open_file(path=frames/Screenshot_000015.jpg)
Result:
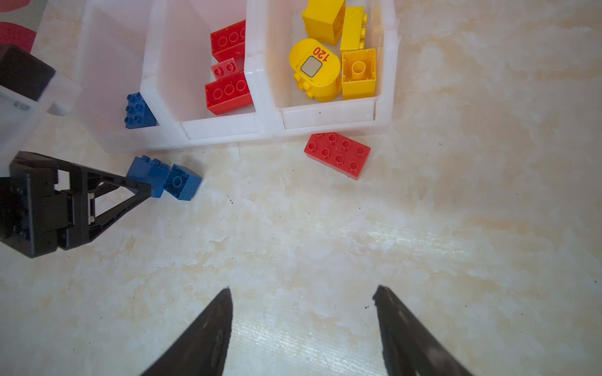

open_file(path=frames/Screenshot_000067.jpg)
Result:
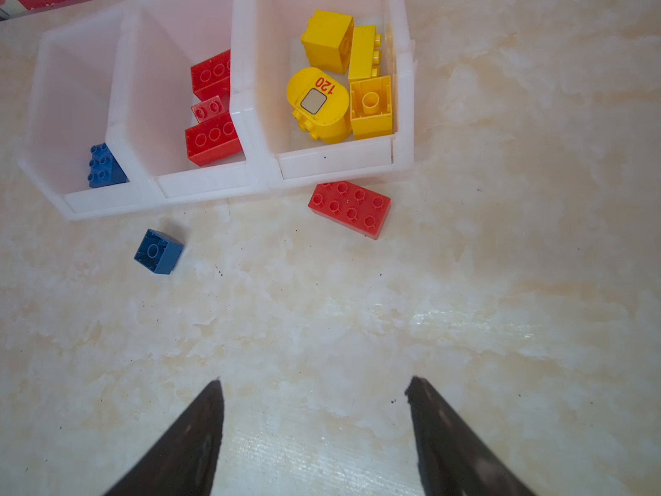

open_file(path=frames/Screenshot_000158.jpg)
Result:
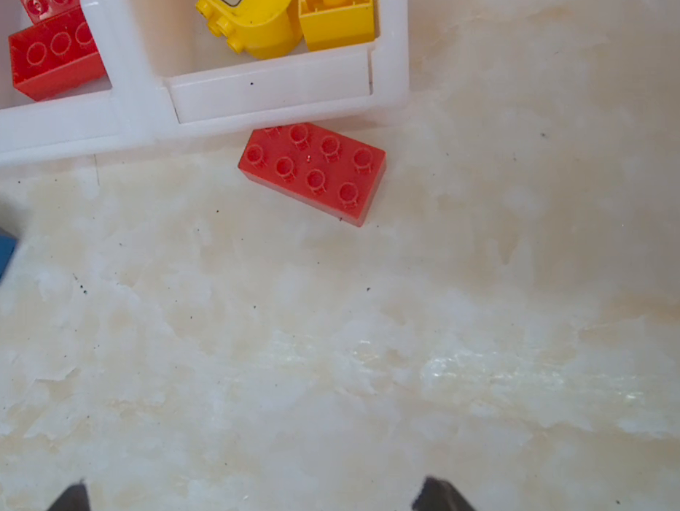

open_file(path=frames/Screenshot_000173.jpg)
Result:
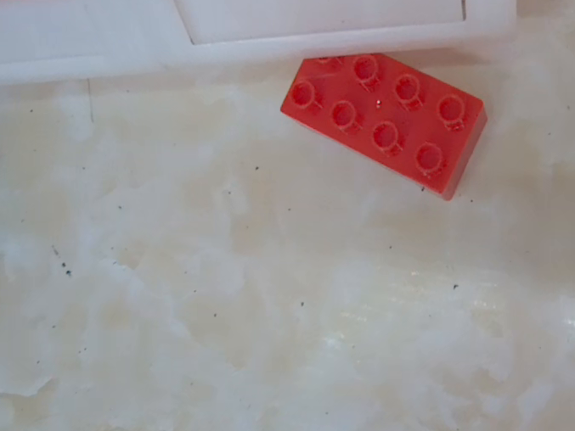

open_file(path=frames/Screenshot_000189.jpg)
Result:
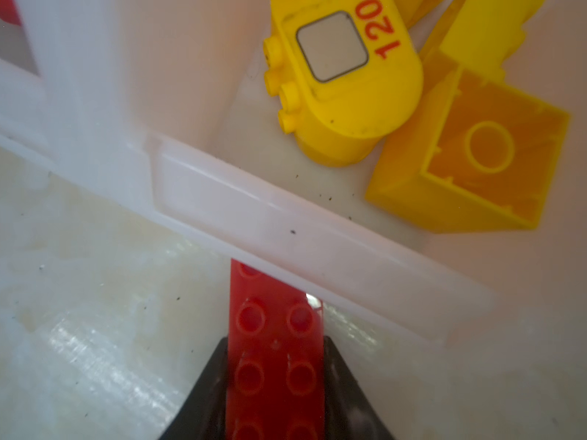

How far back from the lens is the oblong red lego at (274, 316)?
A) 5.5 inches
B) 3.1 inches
B
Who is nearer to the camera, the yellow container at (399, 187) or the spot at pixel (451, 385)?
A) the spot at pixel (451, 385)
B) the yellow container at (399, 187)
B
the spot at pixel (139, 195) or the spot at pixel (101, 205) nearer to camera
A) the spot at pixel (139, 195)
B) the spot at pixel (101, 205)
A
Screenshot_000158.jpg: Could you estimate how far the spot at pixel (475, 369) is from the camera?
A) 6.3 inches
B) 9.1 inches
B
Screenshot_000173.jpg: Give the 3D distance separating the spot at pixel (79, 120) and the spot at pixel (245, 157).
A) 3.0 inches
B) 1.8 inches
A
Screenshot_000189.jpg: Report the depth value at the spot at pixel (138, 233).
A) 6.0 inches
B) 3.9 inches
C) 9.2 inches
B
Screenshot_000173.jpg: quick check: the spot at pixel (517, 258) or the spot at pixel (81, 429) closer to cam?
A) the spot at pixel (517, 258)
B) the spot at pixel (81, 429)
A
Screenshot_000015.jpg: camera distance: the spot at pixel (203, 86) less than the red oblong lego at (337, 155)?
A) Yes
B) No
B
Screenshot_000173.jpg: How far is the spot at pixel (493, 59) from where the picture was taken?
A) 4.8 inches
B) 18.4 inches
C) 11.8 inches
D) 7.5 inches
D
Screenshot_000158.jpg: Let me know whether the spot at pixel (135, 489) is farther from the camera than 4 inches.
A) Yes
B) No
A
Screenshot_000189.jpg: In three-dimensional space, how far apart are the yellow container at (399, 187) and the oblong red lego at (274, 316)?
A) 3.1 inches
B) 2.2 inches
B
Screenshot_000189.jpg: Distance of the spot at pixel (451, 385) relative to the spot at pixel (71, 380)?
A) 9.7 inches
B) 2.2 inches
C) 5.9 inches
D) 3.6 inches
C
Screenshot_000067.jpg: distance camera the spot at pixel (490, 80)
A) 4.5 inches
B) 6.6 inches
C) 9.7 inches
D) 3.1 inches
C
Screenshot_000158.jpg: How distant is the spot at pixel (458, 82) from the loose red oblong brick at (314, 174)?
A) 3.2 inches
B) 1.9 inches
A
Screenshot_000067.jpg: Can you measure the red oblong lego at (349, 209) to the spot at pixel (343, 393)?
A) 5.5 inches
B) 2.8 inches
A
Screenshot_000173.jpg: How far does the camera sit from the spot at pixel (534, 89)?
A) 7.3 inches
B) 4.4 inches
A
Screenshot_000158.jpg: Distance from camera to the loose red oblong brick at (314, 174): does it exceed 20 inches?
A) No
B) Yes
A
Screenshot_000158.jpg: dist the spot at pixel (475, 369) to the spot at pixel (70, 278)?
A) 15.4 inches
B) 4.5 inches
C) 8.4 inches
C
